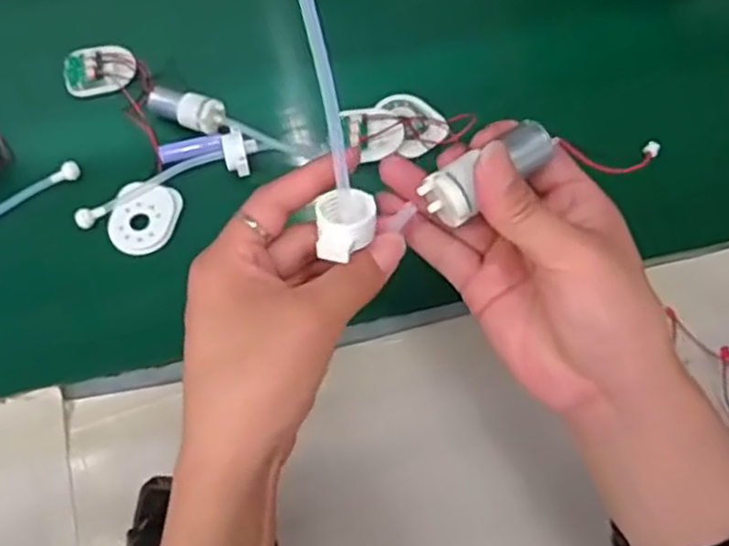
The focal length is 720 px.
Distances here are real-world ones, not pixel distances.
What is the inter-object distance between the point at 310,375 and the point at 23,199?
1.130ft

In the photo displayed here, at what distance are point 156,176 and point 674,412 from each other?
382 millimetres

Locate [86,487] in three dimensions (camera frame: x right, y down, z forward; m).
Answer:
(-0.171, 0.132, 0.433)

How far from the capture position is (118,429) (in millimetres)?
447

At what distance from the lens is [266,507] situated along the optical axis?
311 mm

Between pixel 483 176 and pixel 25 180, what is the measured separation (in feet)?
1.261

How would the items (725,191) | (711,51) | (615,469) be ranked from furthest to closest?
(725,191) → (711,51) → (615,469)

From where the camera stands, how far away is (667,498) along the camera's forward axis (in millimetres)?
333

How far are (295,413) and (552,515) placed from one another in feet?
0.698

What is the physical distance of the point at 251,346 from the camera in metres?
0.293

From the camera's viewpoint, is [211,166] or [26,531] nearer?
[26,531]

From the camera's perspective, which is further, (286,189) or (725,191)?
(725,191)

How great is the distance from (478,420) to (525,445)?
3.1cm

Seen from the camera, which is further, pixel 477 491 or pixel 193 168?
pixel 193 168

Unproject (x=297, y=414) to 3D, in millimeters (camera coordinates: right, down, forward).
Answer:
(-28, 58, 299)

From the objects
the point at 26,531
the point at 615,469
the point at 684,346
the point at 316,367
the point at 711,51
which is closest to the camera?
the point at 316,367

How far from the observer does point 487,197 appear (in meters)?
0.319

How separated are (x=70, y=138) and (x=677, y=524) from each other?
1.586ft

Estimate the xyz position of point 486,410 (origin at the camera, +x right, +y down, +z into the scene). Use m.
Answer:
(0.075, 0.086, 0.468)

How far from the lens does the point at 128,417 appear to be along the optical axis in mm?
451

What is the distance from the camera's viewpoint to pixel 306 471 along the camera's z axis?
442 mm

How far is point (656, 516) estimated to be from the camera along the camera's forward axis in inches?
13.26

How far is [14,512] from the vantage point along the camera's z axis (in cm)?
42.3
